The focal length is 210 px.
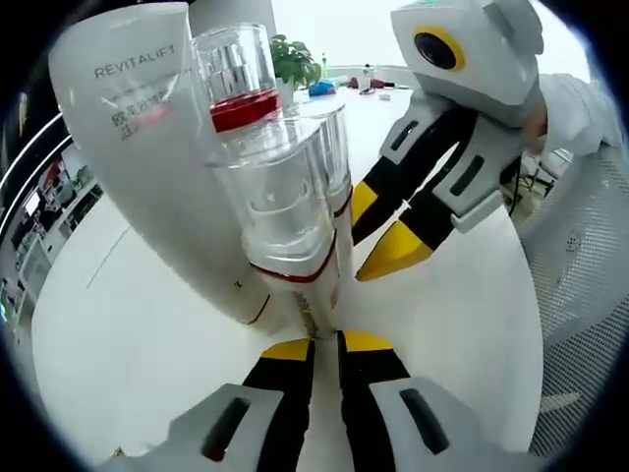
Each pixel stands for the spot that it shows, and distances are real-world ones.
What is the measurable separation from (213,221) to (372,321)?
0.378 feet

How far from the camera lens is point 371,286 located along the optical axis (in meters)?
0.148

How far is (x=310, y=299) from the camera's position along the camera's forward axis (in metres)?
0.073

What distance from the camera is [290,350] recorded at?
0.087 m

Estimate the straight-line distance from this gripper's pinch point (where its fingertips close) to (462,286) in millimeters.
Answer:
118

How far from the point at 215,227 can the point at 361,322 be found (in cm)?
10.9

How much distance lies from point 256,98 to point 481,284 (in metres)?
0.199

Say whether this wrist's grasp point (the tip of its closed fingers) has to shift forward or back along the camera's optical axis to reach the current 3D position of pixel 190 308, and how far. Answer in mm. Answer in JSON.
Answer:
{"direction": "forward", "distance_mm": 24}

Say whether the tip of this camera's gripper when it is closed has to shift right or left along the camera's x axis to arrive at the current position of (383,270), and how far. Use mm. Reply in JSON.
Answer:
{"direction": "right", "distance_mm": 39}

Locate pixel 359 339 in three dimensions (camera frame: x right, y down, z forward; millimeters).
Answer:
(20, 50, 91)

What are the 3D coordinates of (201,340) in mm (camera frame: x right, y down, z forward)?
(-90, 81, 128)

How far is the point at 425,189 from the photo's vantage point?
100mm

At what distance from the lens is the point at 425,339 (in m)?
0.113

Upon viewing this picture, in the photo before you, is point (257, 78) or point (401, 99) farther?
point (401, 99)

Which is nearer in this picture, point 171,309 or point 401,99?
point 171,309

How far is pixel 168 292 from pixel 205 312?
0.058m

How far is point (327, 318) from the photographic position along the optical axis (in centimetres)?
9.3

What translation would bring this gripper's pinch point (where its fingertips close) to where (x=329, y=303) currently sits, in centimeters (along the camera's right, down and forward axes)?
(0.7, -2.2, -3.9)

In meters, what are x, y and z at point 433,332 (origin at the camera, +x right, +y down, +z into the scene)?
(0.079, 0.066, 0.115)

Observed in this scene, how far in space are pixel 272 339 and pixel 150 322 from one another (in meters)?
0.130

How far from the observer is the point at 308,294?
0.069 metres

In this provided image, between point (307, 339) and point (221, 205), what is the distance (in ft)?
0.254

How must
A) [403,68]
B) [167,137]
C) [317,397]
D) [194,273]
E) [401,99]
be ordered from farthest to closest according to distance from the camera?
[403,68], [401,99], [317,397], [194,273], [167,137]

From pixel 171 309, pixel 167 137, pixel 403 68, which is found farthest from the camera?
pixel 403 68

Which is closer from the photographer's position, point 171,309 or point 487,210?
point 487,210

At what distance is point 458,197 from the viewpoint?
0.275 ft

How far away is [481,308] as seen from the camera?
0.117 m
